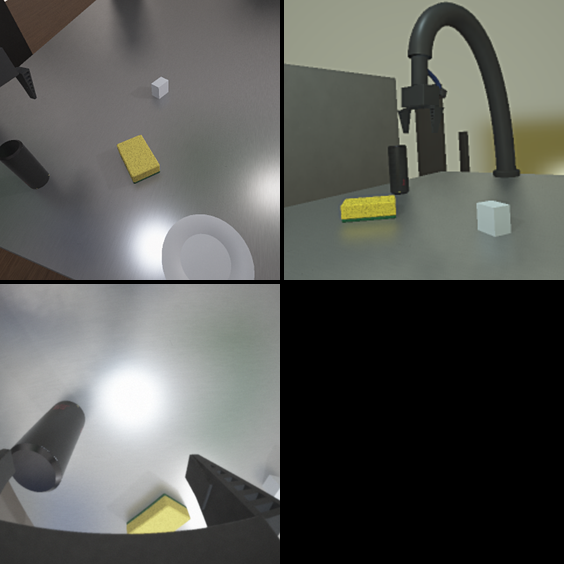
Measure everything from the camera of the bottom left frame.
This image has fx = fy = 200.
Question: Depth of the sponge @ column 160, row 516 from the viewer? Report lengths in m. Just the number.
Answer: 0.314

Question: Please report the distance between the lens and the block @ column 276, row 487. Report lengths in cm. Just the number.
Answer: 32.4

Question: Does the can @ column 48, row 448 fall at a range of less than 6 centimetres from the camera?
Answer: No

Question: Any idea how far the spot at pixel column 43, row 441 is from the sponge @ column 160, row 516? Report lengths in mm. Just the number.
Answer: 252

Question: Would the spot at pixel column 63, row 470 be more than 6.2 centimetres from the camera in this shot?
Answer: Yes

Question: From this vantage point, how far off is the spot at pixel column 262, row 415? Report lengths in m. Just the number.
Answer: 0.297

